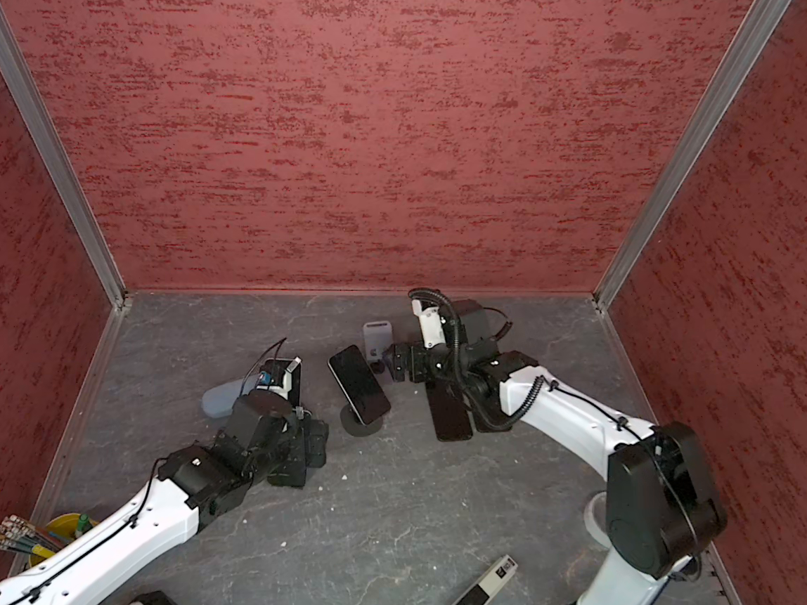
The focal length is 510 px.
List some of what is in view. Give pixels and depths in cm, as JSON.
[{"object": "dark round stand", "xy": [353, 424], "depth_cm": 97.1}]
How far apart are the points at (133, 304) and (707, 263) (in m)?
1.21
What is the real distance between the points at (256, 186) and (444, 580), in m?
0.81
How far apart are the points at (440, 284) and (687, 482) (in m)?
0.79
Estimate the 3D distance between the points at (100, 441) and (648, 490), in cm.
90.6
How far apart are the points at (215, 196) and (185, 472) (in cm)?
66.7
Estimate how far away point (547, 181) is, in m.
1.02
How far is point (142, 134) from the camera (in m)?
0.95
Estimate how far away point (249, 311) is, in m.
1.21
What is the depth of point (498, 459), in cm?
96.3
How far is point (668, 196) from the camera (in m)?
1.03
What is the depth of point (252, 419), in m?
0.59
